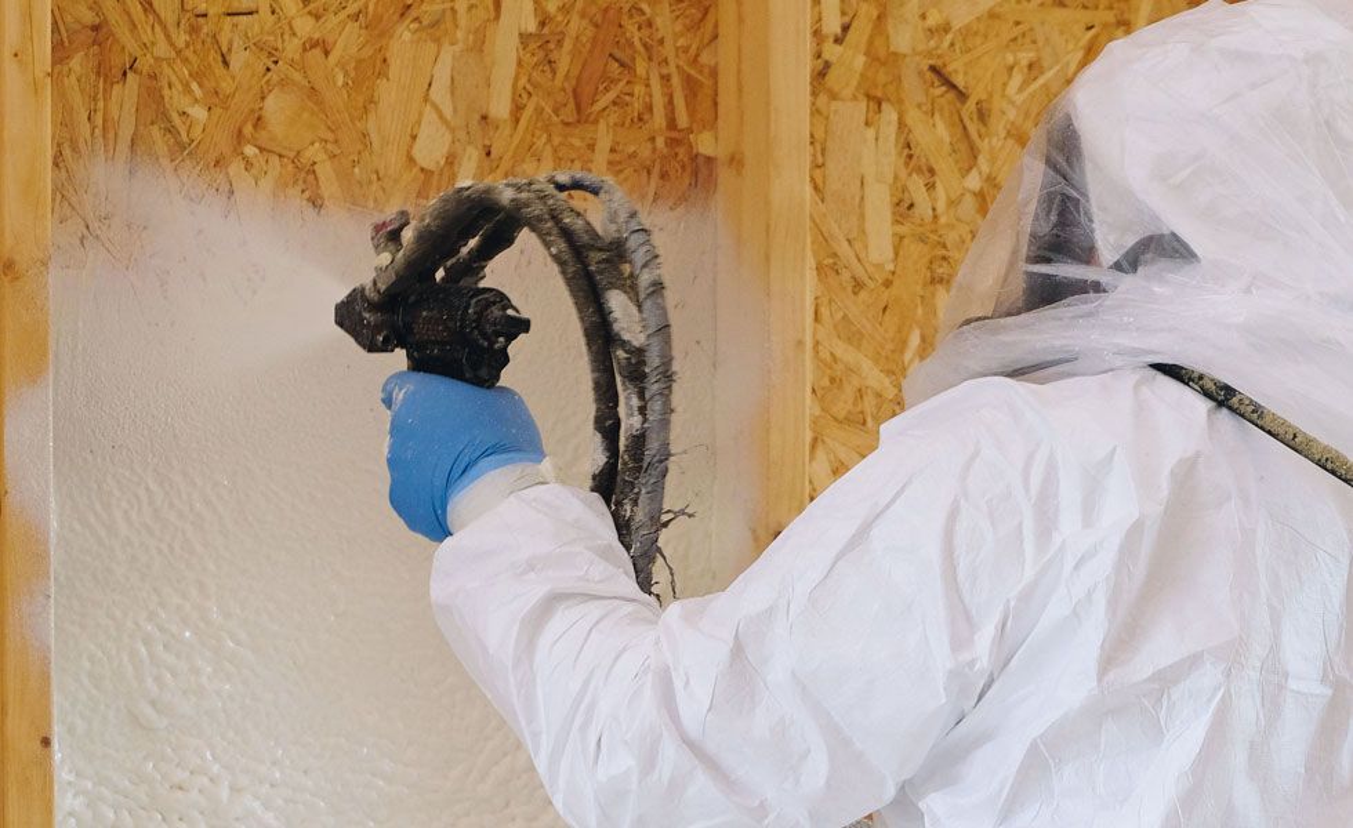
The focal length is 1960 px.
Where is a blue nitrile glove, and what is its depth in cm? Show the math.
Location: (449, 443)
Endpoints: (390, 496), (511, 389)
Size in pixels = sqrt((511 - 390)^2 + (496 - 389)^2) = 162 px
Actual size ≈ 10.0 cm
Distance from the camera = focal length * actual size / size in pixels = 1960 * 10.0 / 162 = 121.0 cm
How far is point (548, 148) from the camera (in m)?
1.386
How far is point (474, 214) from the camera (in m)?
1.252
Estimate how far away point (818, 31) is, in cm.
144.1
